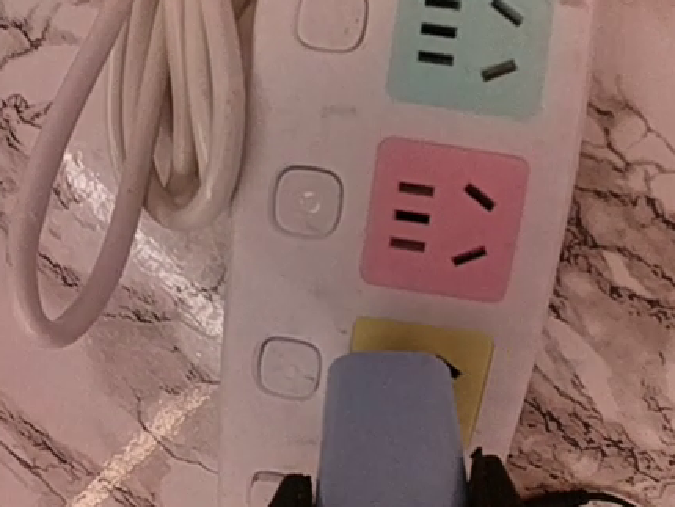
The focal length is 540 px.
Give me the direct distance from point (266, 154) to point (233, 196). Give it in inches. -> roughly 0.5 in
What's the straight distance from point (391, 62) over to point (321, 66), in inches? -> roughly 0.6 in
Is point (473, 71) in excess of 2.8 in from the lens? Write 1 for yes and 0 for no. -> 1
